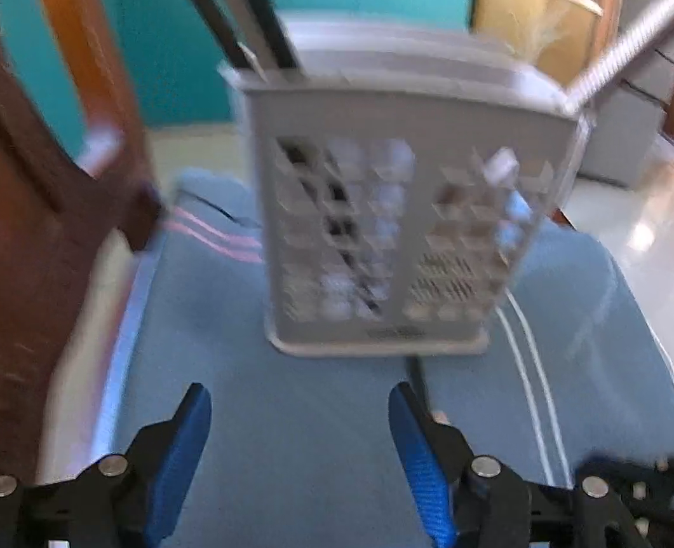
(1) Of the two, the spot at <541, 338> and the spot at <189, 533>, which is closest to the camera?
Solution: the spot at <189, 533>
(2) Judge whether the blue towel near <289, 489> lies more than 0.3m away from the camera. It may not be in the frame, in which case answer "null".
Solution: no
(3) Check whether the camera can see a grey perforated utensil holder.
Solution: yes
